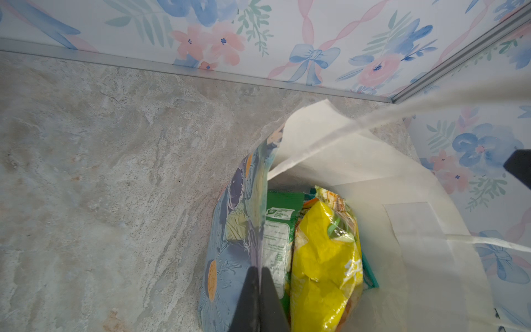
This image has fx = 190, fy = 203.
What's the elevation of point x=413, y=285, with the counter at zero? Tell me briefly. Its height is 0.206 metres.
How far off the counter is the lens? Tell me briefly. It's 0.341 metres up.
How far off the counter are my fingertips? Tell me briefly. The tips are 0.243 metres up.
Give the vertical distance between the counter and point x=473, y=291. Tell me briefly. It's 0.248 metres up.
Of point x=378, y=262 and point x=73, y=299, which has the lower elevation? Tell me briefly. It's point x=73, y=299.
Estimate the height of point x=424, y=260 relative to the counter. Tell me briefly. Its height is 0.223 metres.
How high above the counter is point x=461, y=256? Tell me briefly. Its height is 0.249 metres.
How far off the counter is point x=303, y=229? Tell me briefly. It's 0.208 metres up.
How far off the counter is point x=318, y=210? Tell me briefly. It's 0.219 metres up.
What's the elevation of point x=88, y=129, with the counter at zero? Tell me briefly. It's 0.000 metres up.
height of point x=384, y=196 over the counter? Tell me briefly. Its height is 0.223 metres.
